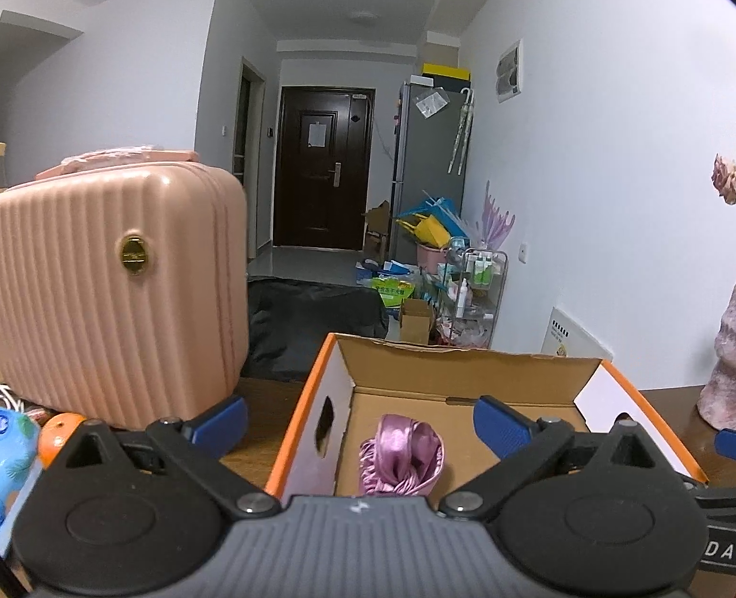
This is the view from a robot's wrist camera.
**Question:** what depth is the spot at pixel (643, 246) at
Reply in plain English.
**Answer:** From the lens, the spot at pixel (643, 246) is about 79.2 centimeters away.

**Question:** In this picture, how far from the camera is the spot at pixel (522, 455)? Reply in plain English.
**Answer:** From the lens, the spot at pixel (522, 455) is about 7.5 centimeters away.

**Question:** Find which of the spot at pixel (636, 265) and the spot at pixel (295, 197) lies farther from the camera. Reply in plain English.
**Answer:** Comparing the spot at pixel (295, 197) and the spot at pixel (636, 265), the more distant object is the spot at pixel (295, 197).

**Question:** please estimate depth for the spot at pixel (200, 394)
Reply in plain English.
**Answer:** From the lens, the spot at pixel (200, 394) is about 25.3 centimeters away.

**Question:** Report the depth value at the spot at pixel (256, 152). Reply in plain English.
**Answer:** The depth of the spot at pixel (256, 152) is 349.9 centimeters.

